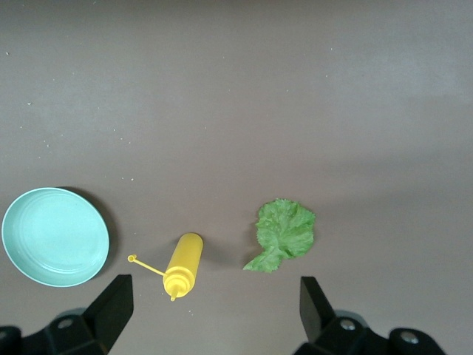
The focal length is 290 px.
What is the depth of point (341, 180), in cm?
53.7
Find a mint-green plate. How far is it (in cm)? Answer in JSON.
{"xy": [55, 234], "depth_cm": 55.1}
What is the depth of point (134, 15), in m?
0.483
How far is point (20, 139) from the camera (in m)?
0.522
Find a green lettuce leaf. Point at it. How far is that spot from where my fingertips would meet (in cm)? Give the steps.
Where the fingertips would meet: at (219, 282), depth: about 16.4 cm
Green lettuce leaf: at (284, 225), depth: about 54.5 cm
Ahead = object depth - fingertip depth = 54.5 - 16.4 = 38.1 cm
Right of the fingertips: about 10.0 cm
Down from the fingertips: about 3.0 cm
Total distance = sqrt(ahead^2 + right^2 + down^2) = sqrt(38.1^2 + 10.0^2 + 3.0^2) = 39.5 cm
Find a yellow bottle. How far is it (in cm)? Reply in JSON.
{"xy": [179, 275], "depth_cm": 41.2}
